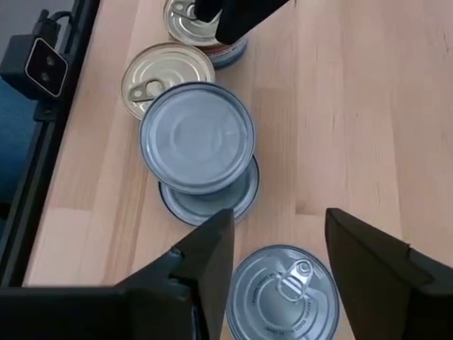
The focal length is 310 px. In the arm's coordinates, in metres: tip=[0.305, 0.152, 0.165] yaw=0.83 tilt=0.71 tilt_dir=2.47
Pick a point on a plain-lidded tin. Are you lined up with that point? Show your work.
Plain-lidded tin: at (198, 135)
Going straight down, the gripper lands at: (273, 252)
Gap right in the image ~ -0.054 m
Gap up in the image ~ 0.081 m
Image right, in the arm's axes = (cos(yaw), sin(yaw)) = (cos(0.83), sin(0.83)) = (0.675, 0.738)
Image up, in the arm's axes = (-sin(yaw), cos(yaw)) = (-0.738, 0.675)
Move = gap right * image right + gap up * image up = -0.054 * (0.675, 0.738) + 0.081 * (-0.738, 0.675) = (-0.096, 0.015) m
New position = tip + move = (0.305, 0.152) + (-0.096, 0.015) = (0.209, 0.167) m
Length of the move = sqrt((-0.096)**2 + 0.015**2) = 0.097 m
Lined up (within 0.02 m)? 0.097 >= 0.02, so no
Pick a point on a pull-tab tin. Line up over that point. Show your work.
Pull-tab tin: at (281, 289)
Going straight down, the gripper lands at: (273, 252)
Gap right in the image ~ 0.006 m
Gap up in the image ~ -0.027 m
Image right, in the arm's axes = (cos(yaw), sin(yaw)) = (cos(0.83), sin(0.83)) = (0.675, 0.738)
Image up, in the arm's axes = (-sin(yaw), cos(yaw)) = (-0.738, 0.675)
Move = gap right * image right + gap up * image up = 0.006 * (0.675, 0.738) + (-0.027) * (-0.738, 0.675) = (0.024, -0.014) m
New position = tip + move = (0.305, 0.152) + (0.024, -0.014) = (0.329, 0.138) m
Length of the move = sqrt(0.024**2 + (-0.014)**2) = 0.028 m
Lined up to begin with (within 0.02 m)? 0.028 >= 0.02, so no
